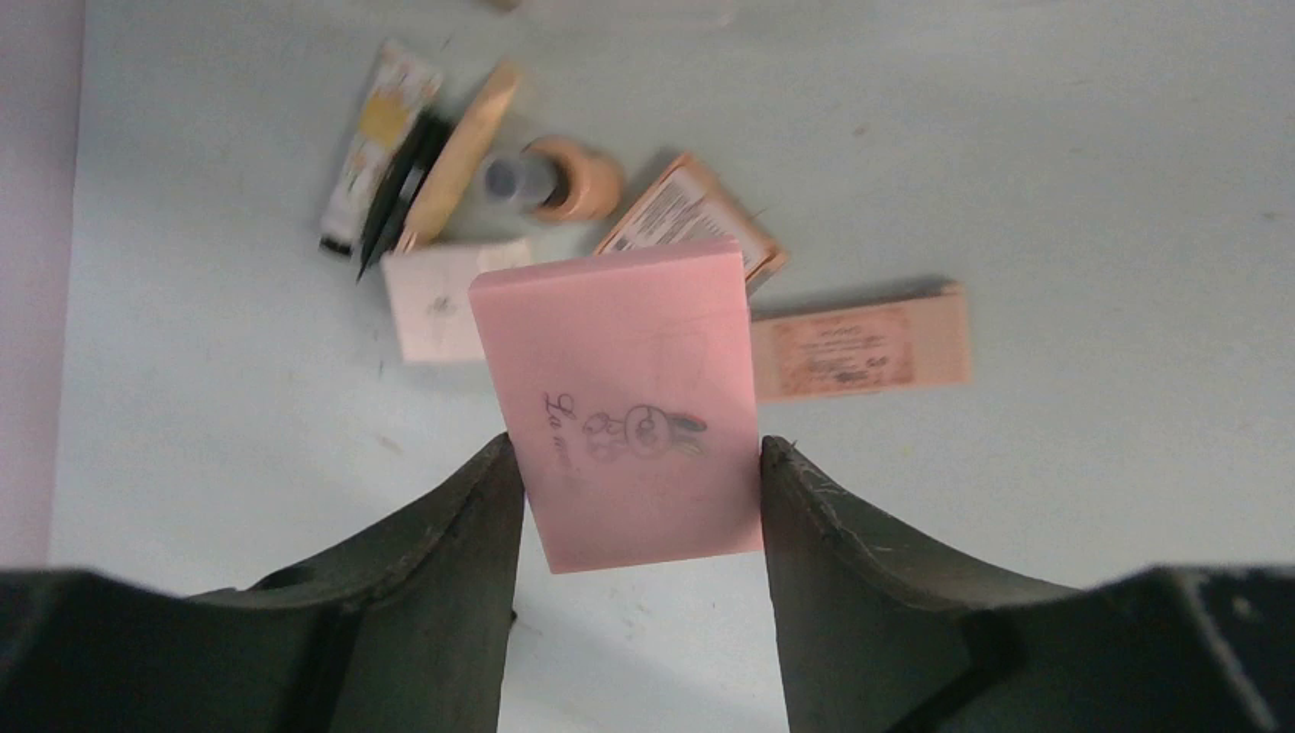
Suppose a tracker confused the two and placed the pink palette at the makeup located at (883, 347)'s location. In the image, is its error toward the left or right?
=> right
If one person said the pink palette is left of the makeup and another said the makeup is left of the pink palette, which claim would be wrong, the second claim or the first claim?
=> the second claim
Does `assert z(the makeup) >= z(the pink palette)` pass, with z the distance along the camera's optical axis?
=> yes
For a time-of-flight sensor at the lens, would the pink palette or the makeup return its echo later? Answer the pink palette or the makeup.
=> the makeup
